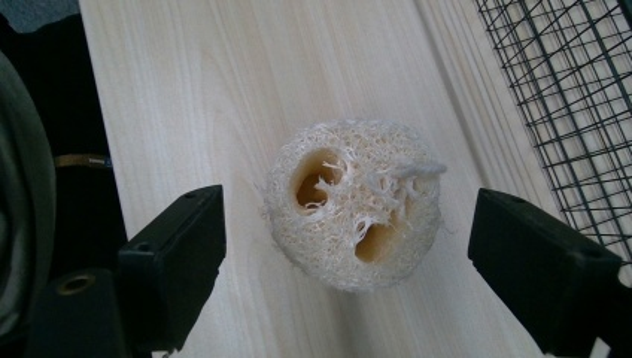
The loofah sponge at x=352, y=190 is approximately 6 centimetres in width.
